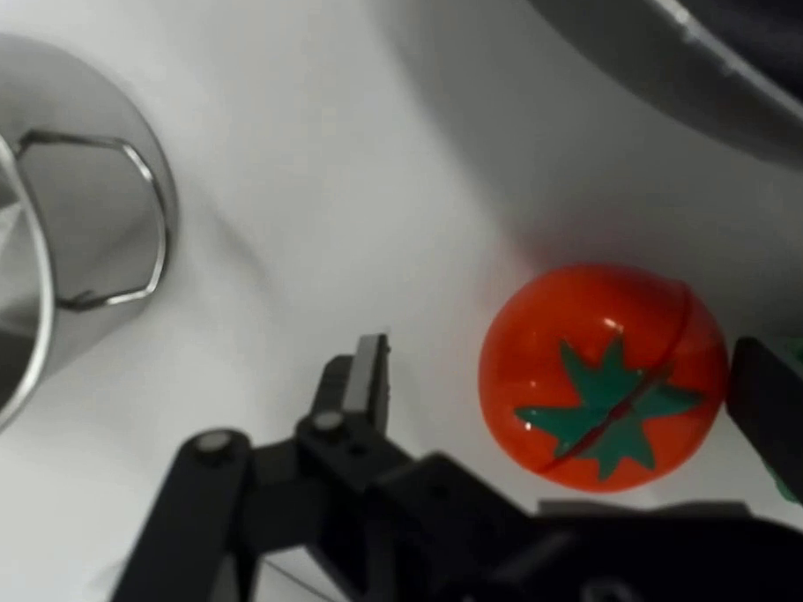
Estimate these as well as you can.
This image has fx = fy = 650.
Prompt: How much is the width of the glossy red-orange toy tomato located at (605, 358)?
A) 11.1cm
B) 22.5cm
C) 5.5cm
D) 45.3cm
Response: C

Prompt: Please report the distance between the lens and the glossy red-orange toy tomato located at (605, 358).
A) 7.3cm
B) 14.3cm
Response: B

